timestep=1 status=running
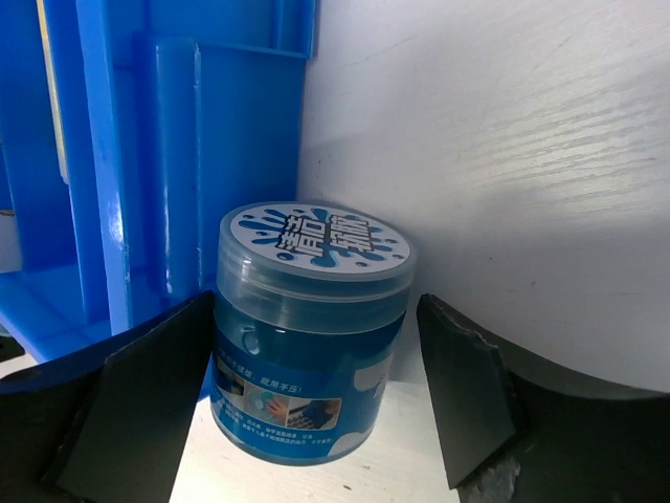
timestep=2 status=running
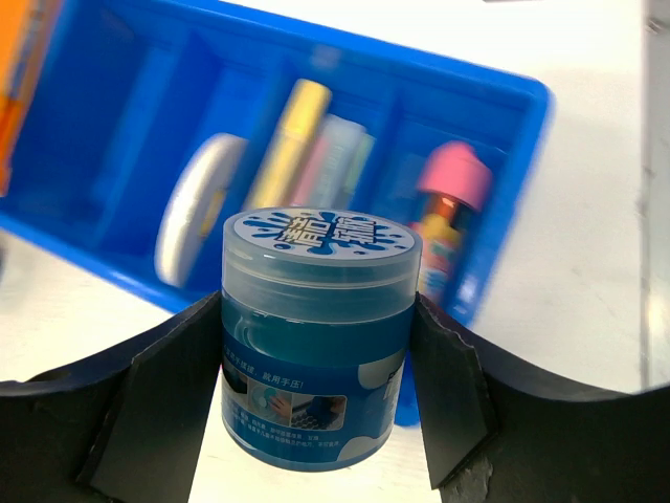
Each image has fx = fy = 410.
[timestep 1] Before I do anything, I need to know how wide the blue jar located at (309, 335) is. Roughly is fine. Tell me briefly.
56 mm, roughly.
